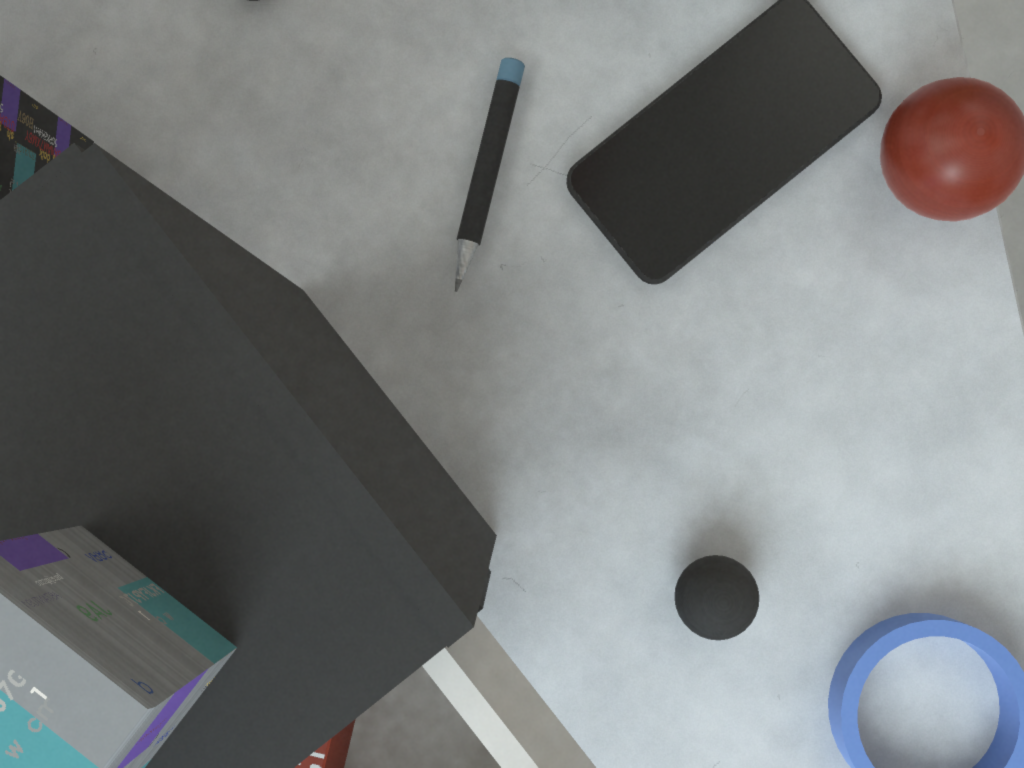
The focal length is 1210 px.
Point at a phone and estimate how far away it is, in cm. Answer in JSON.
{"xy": [723, 139], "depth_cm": 59.5}
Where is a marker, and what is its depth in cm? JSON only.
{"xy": [487, 163], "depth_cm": 59.1}
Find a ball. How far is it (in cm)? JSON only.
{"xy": [954, 149], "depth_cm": 53.7}
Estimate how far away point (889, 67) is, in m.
0.60
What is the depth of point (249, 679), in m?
0.30
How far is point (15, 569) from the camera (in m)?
0.24
